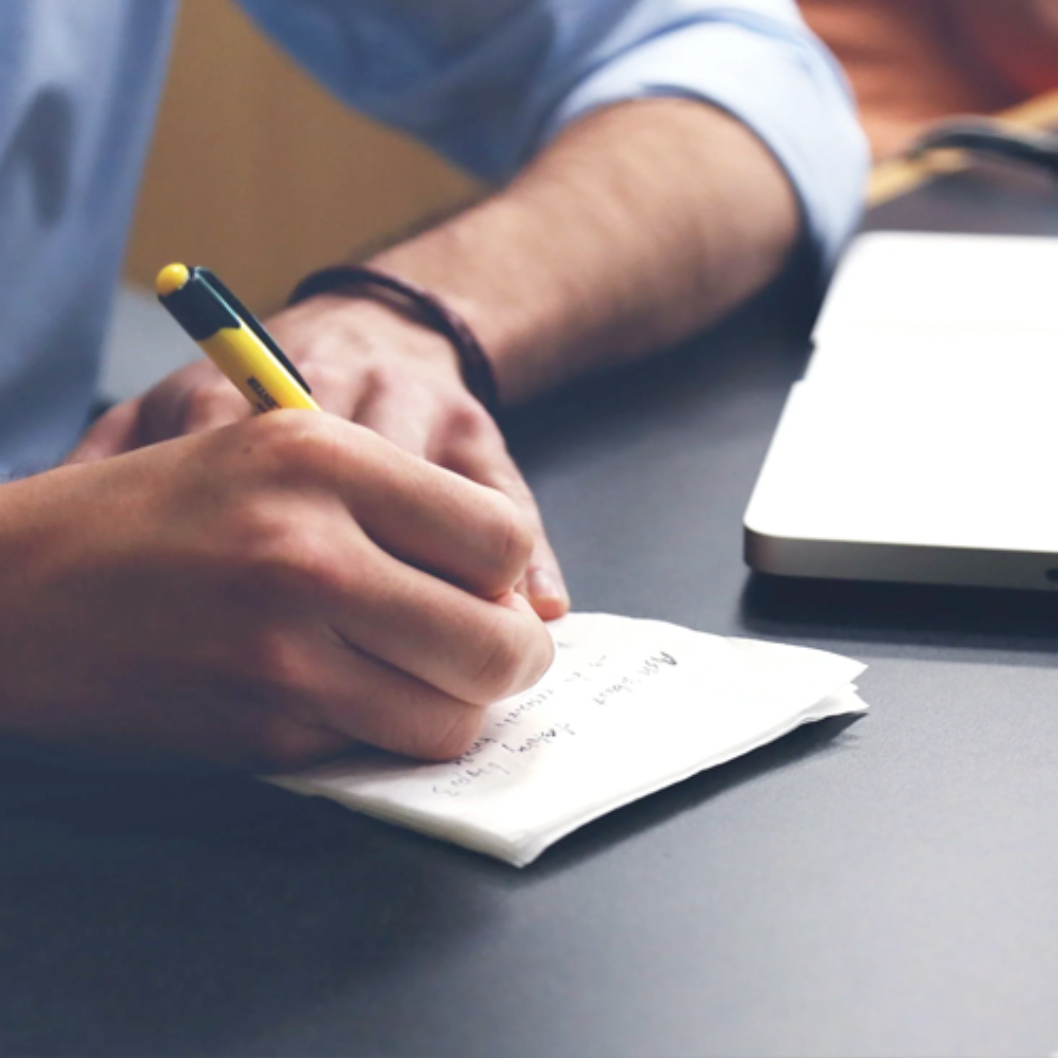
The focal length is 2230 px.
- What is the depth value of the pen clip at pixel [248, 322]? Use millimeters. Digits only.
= 527
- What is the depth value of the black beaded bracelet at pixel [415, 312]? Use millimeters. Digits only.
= 726
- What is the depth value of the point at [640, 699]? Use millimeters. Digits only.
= 536
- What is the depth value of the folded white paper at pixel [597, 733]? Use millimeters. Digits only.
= 522
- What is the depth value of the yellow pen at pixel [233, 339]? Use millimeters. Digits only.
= 520
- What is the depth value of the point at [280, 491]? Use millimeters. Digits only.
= 501
